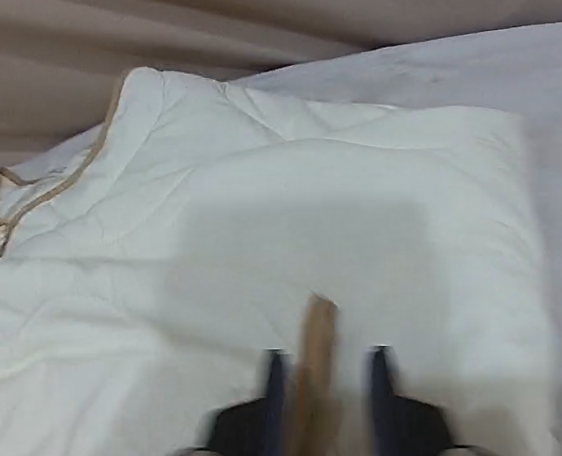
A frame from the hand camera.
* **estimated 3D distance, the spot at [541, 124] to the spot at [425, 137] (millimeters):** 77
* **the spot at [541, 124] depth from viewpoint (millimeters):** 222
* **nearer the camera, the spot at [323, 129] or the spot at [154, 83]:** spot at [323, 129]
* **distance the spot at [323, 129] to the spot at [154, 83] (millimeters):** 117
